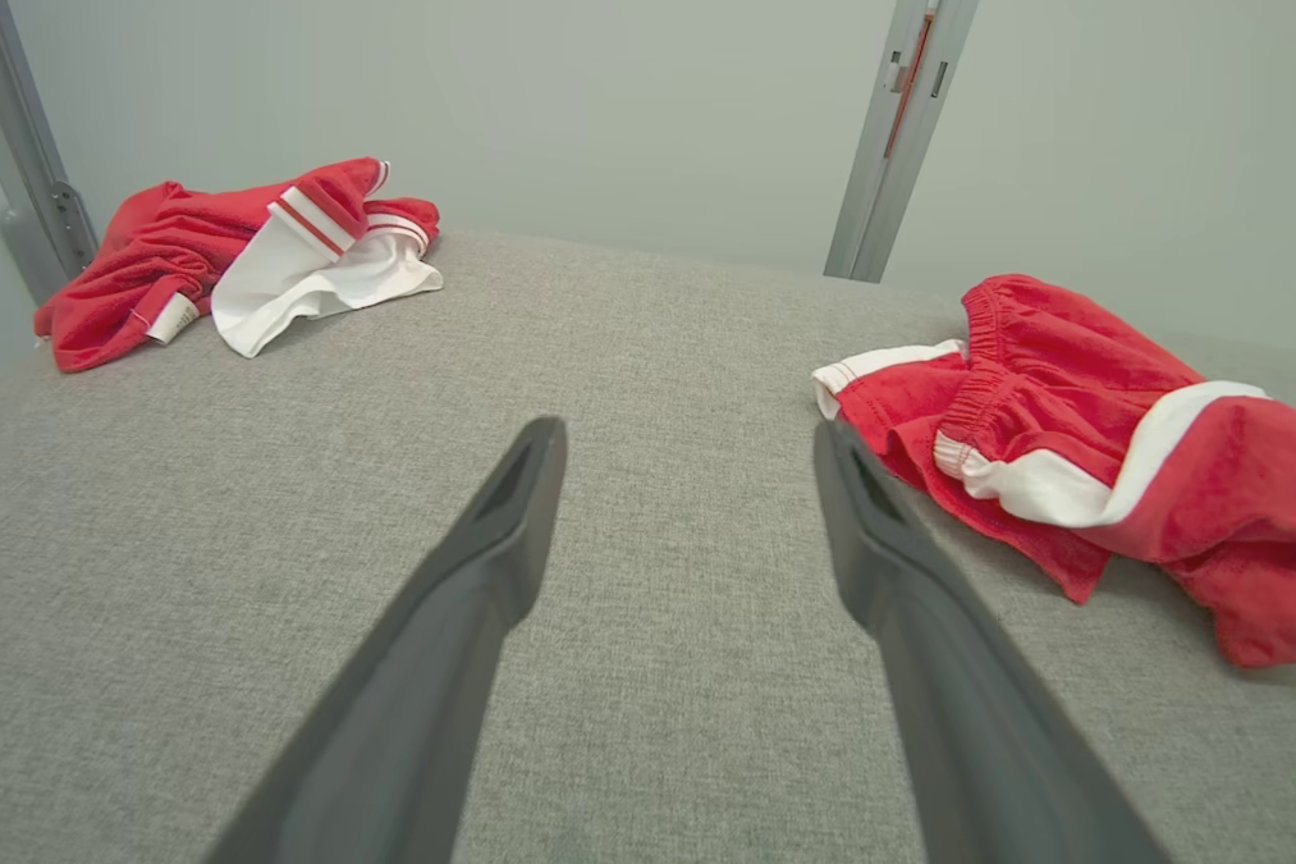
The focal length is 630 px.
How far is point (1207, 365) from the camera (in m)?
0.418
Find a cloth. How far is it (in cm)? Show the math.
Location: (178, 236)
Endpoints: (36, 312), (387, 177)
Size in pixels = √((387 - 36)² + (312 - 177)²) = 376 px
Real size ≈ 19.5 cm
Distance = focal length · real size / size in pixels = 630 · 19.5 / 376 = 32.7 cm
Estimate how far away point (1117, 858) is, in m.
0.048
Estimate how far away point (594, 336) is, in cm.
33.8
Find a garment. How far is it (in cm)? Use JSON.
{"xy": [1099, 456], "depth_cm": 22.5}
